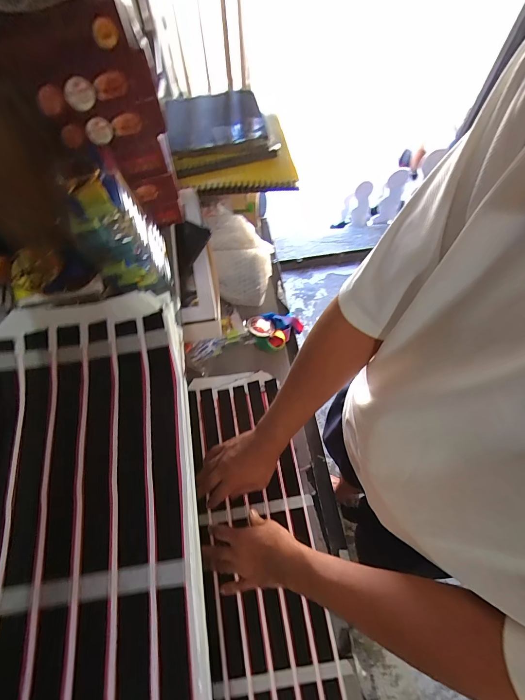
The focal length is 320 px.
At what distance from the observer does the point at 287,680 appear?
1.447 ft

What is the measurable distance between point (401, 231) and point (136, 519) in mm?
445

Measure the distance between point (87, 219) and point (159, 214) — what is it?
14.5 cm

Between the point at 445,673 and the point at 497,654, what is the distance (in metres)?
0.048

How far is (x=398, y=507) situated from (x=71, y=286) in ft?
1.551

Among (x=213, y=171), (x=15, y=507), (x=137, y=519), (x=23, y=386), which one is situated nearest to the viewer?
(x=15, y=507)

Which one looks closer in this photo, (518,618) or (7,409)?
(518,618)

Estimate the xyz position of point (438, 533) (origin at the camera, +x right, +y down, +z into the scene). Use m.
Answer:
(0.173, 0.182, 0.304)

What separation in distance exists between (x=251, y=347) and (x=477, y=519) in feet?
1.639

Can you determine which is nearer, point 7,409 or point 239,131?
point 7,409

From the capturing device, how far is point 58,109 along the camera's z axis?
1.116ft

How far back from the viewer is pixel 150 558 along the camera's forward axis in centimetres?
26.9

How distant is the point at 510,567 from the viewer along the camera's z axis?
24.2 cm

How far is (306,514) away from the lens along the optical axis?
55.6 centimetres

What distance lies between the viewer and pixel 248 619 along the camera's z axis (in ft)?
1.632

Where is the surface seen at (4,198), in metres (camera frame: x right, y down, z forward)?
(-0.300, -0.172, 0.386)

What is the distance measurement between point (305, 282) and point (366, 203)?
22.37 inches

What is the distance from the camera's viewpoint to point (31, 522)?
308mm

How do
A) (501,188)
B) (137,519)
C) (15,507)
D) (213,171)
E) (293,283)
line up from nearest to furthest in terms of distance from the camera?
(501,188), (15,507), (137,519), (213,171), (293,283)

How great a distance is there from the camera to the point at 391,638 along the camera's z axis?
29.9 cm

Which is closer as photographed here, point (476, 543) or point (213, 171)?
point (476, 543)

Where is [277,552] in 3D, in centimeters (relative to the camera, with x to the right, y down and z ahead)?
(2.1, 28.7, 42.5)

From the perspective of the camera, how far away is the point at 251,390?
2.240 ft
